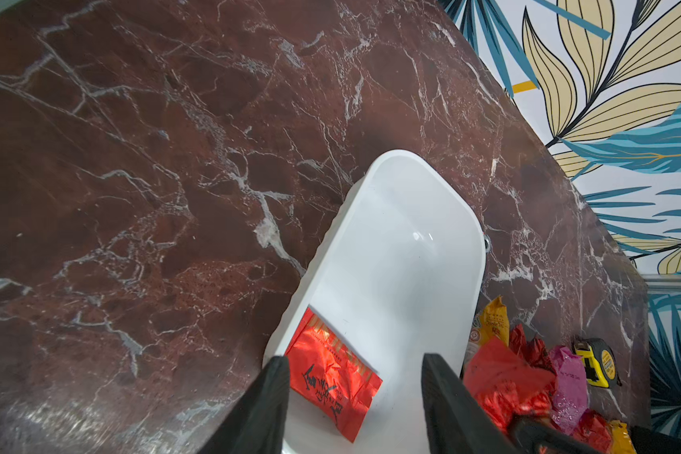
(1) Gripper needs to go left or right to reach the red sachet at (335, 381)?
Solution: Left.
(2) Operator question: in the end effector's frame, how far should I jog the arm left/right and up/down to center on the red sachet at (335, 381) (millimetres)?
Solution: Left: 17 mm; down: 142 mm.
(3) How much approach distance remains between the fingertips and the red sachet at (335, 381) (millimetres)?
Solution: 86 mm.
